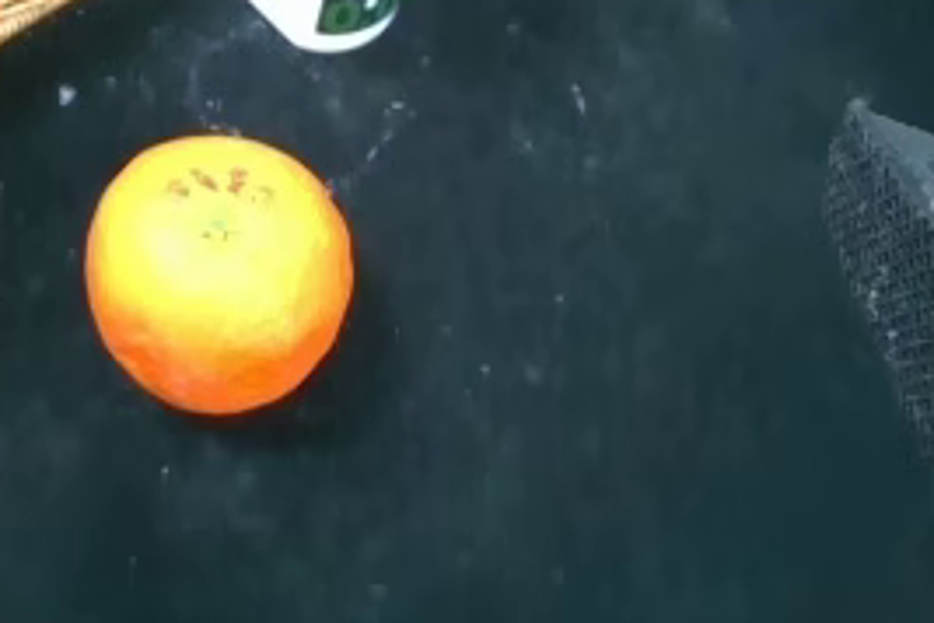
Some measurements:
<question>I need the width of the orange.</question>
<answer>Roughly 6.8 centimetres.</answer>
